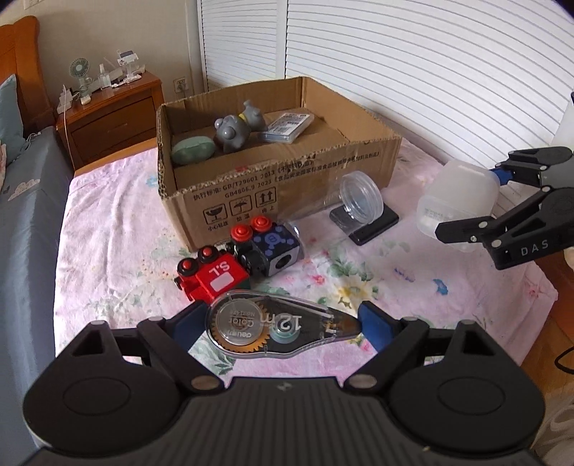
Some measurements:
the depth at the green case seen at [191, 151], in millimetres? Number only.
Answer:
312
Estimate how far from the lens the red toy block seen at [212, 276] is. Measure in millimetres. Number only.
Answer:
210
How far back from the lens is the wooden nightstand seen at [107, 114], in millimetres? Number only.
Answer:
803
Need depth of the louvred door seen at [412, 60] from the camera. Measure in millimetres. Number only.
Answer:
412
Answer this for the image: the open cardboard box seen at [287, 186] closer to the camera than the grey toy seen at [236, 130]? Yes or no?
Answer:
yes
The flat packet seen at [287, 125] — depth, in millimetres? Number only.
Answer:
359
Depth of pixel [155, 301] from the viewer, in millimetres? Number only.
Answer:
222
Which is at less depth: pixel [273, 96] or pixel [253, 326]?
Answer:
pixel [253, 326]
